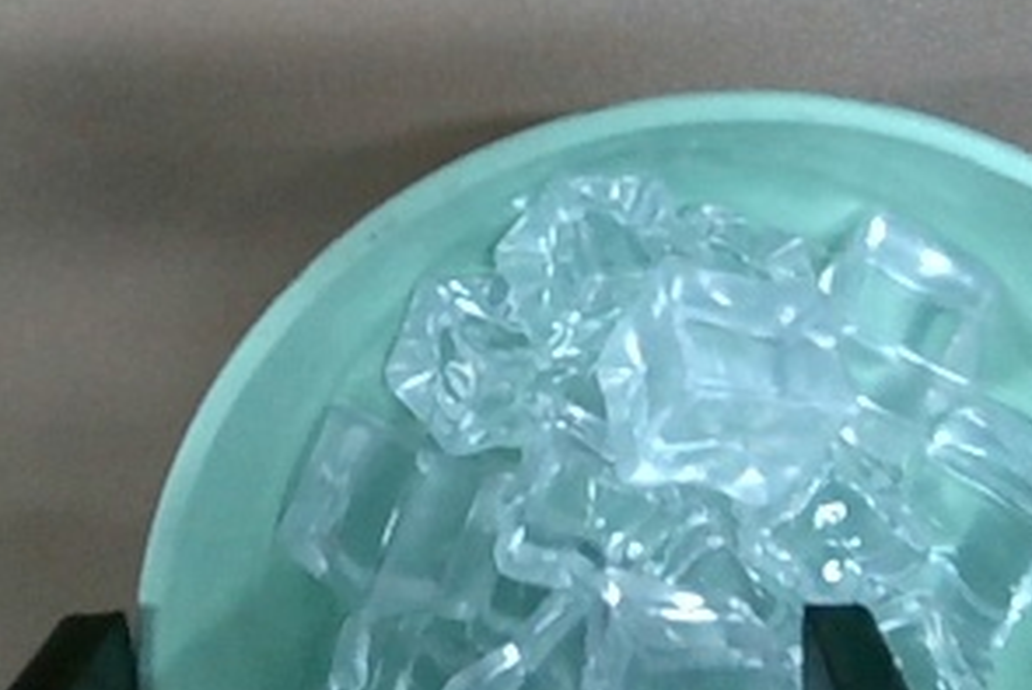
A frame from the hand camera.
How broad is the ice near (718, 373)?
[A] 1.5 centimeters
[B] 3.3 centimeters
[C] 0.7 centimeters
[B]
Give the depth of the ice near (718, 373) relative to the camera.
[A] 17.5 centimeters
[B] 26.8 centimeters
[A]
